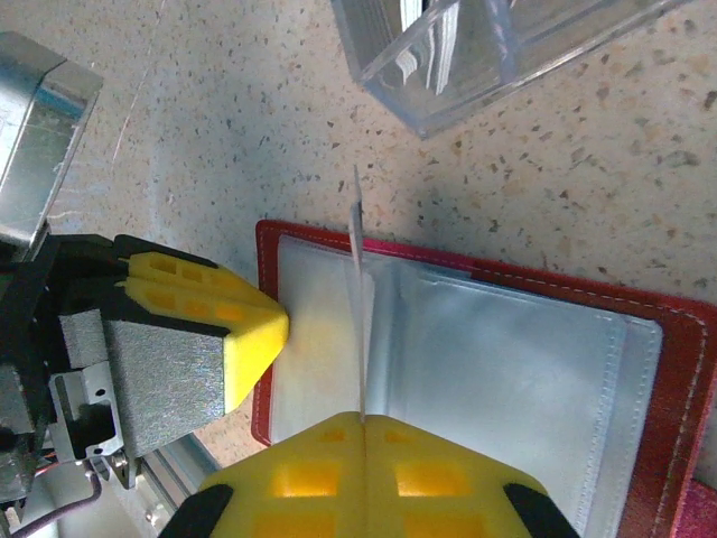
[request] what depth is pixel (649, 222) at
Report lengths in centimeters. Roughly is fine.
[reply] 10 centimeters
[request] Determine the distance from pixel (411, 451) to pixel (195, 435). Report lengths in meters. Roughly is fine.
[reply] 0.25 meters
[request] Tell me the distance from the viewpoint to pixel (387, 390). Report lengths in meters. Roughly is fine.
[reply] 0.15 meters
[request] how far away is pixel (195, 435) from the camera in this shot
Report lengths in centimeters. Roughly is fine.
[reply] 28 centimeters
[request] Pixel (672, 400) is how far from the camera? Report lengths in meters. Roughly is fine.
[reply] 0.10 meters
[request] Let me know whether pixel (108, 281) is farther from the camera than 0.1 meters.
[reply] Yes
